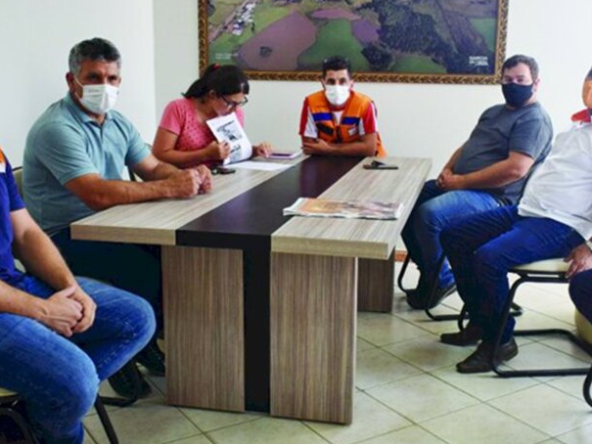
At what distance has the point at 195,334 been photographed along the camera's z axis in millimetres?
2471

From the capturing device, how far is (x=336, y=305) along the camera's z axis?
2.32 meters

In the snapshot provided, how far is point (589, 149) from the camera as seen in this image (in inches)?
108

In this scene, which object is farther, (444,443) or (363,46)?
(363,46)

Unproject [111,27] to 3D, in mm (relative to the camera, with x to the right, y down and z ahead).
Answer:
(-974, -1025, 3833)

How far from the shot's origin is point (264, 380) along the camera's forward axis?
2465 mm

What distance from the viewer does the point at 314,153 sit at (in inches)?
149

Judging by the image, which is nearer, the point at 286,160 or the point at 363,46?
the point at 286,160

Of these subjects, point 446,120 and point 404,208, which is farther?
point 446,120

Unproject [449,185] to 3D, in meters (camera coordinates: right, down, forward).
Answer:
(0.76, -0.18, 3.53)

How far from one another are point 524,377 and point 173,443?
1.36m

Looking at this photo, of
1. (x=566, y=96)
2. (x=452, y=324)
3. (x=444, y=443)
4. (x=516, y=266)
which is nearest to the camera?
(x=444, y=443)

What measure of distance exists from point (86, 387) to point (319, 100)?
2.50 meters

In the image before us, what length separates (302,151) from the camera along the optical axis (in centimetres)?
385

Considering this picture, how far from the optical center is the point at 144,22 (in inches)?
176

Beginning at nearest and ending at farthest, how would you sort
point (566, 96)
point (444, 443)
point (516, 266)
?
point (444, 443) → point (516, 266) → point (566, 96)

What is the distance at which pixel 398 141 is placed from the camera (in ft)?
14.4

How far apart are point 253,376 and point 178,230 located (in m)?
0.62

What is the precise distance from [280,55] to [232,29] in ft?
1.15

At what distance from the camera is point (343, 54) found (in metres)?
4.35

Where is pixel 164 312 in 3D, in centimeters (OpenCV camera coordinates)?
(-44, 30, 247)

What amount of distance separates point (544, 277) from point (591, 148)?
0.53 meters

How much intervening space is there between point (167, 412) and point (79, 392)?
32.3 inches
